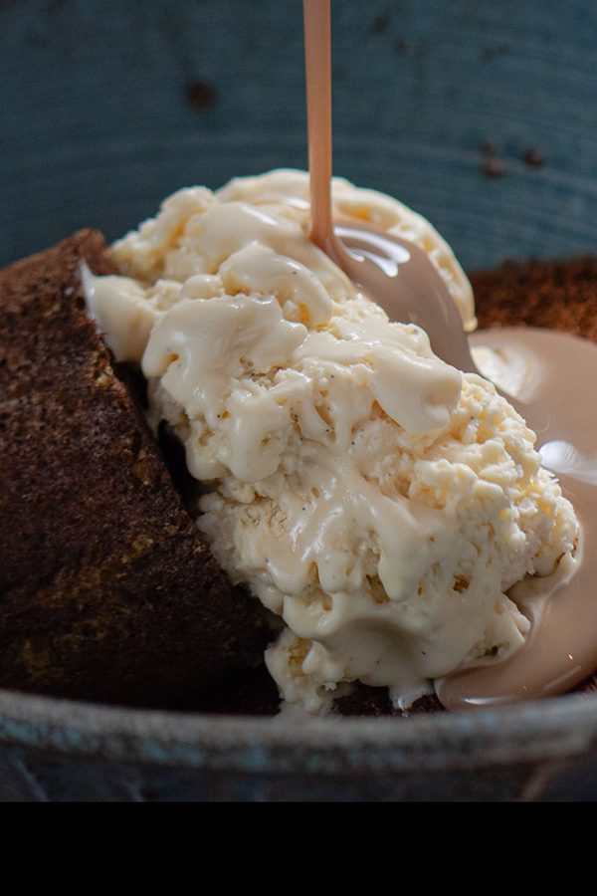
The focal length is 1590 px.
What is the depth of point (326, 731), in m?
0.17
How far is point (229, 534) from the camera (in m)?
0.22
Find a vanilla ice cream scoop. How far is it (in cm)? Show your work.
Location: (332, 442)
Edges: (177, 195), (476, 661)
Apparent size = sqrt((476 - 177)^2 + (661 - 195)^2) = 554 px
Real size: about 7.5 cm
Distance from the camera = focal length * real size / apparent size = 1590 * 7.5 / 554 = 21.5 cm
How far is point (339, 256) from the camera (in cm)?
23.9
